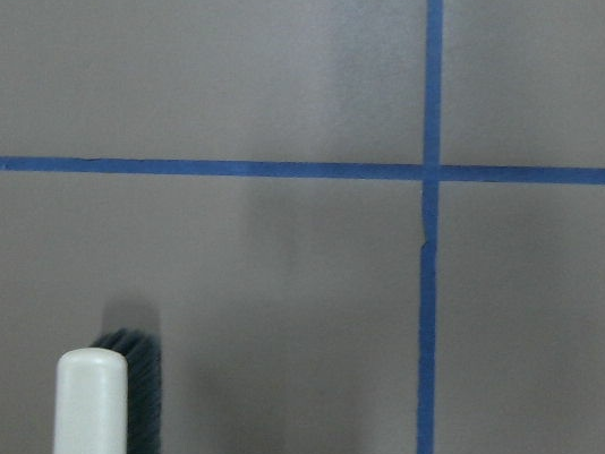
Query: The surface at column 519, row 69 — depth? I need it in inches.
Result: I'd say 12.6 inches.
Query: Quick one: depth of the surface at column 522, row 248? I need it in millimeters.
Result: Estimated at 312 millimeters.
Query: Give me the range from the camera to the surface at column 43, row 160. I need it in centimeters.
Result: 35.9 centimeters, roughly.
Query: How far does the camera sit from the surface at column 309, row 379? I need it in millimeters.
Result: 323 millimeters.
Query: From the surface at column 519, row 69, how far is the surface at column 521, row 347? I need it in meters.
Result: 0.168 meters
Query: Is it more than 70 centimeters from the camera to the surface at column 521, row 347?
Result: nope
